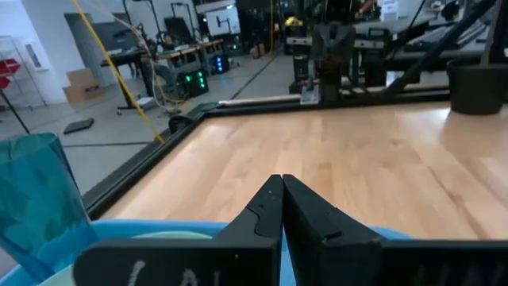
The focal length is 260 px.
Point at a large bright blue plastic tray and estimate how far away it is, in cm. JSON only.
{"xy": [112, 229], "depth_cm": 31.8}
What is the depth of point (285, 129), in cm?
60.0
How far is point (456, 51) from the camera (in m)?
0.77
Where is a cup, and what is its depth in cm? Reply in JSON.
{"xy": [46, 230], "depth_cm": 24.5}
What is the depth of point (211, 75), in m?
5.84
